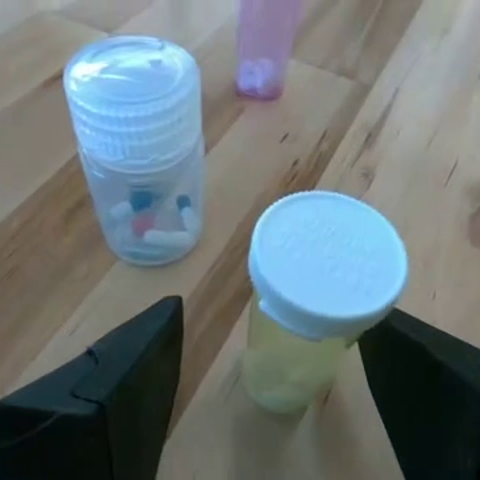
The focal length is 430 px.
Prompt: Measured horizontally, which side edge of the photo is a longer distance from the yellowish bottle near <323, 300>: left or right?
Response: Left

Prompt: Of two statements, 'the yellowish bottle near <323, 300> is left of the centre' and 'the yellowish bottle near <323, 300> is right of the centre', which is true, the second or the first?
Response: The second

